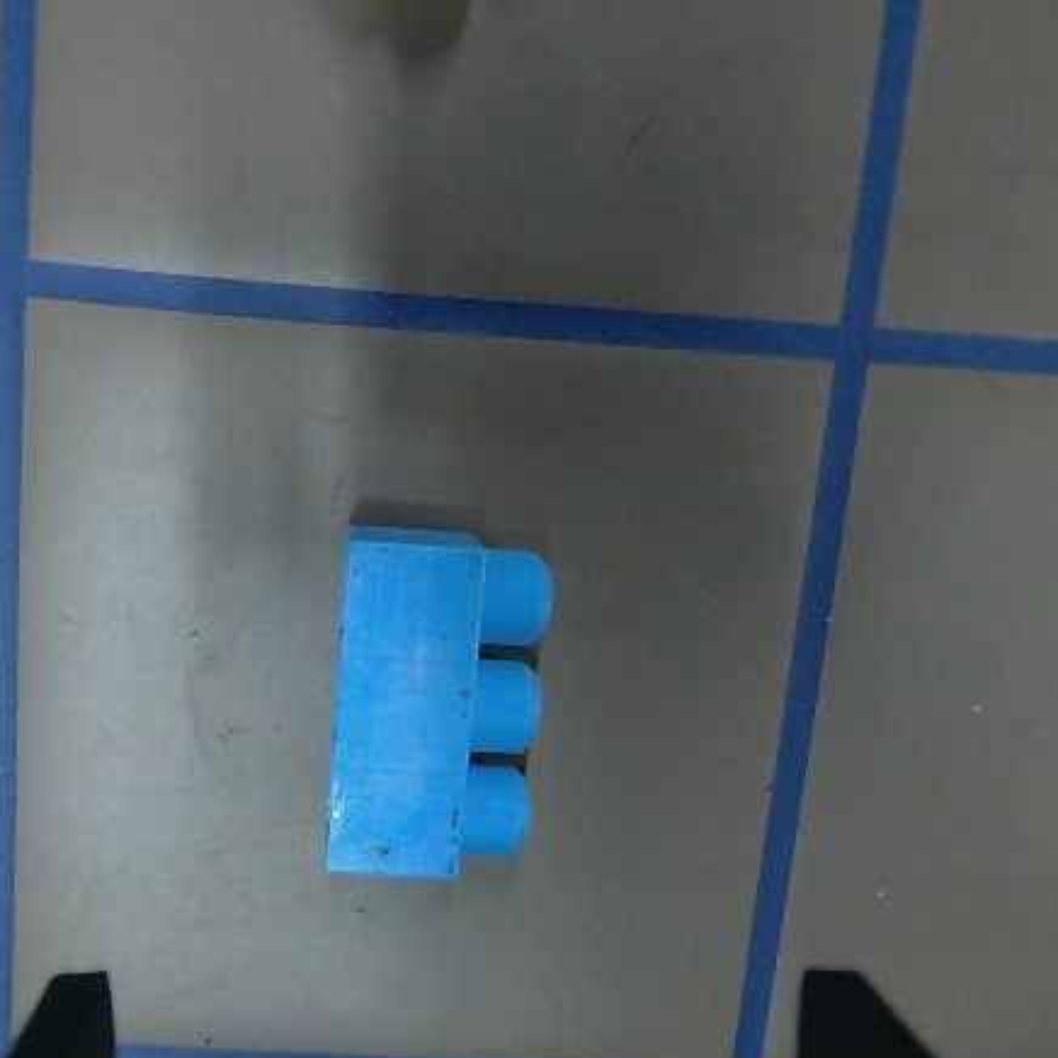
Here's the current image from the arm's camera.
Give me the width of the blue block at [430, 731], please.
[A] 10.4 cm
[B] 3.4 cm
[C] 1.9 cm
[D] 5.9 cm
[D] 5.9 cm
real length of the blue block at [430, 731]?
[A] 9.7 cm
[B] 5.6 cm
[A] 9.7 cm
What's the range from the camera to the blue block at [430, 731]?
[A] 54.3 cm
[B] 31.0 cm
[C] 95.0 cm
[B] 31.0 cm
